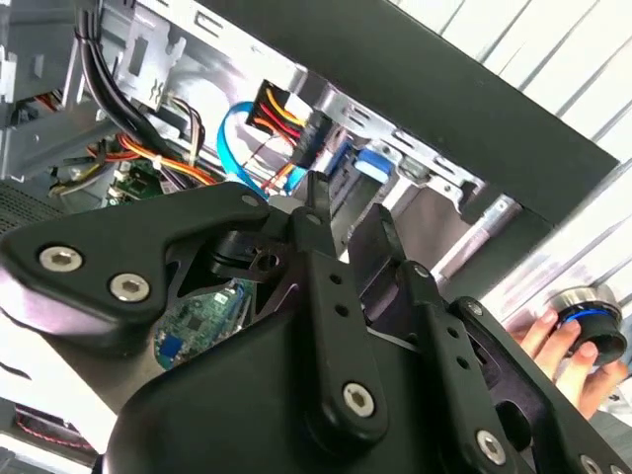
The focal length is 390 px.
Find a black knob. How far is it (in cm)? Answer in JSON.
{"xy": [588, 320], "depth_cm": 37.1}
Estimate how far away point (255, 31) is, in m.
0.149
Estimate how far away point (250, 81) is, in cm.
32.3
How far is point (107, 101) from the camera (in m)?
0.223
